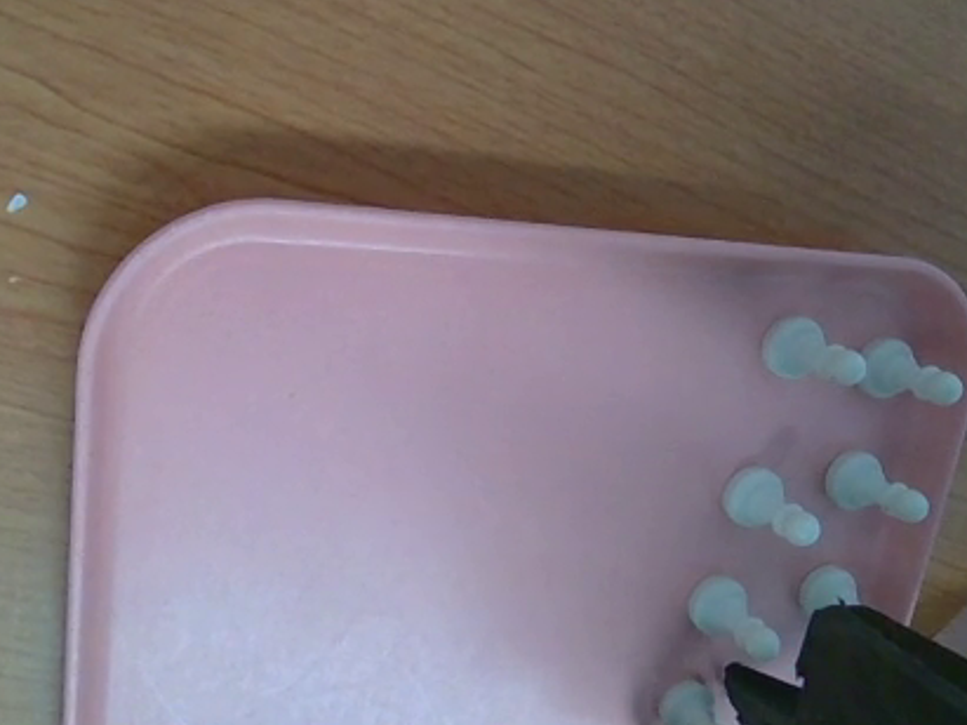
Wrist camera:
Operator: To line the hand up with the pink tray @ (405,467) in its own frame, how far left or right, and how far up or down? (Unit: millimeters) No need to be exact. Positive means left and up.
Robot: (-7, -44)
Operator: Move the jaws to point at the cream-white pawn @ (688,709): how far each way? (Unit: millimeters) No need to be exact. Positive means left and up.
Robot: (-84, -122)
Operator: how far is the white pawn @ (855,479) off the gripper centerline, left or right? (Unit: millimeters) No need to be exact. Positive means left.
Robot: -126
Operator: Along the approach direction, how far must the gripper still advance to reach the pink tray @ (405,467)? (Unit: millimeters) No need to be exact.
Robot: 104
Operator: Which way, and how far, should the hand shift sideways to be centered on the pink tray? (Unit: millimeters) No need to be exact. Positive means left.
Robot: -7
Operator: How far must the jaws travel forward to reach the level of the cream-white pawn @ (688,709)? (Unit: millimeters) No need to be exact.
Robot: 107
